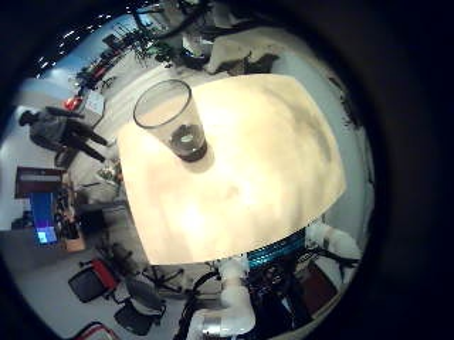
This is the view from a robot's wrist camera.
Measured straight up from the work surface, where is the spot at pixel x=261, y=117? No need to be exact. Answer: 0 centimetres
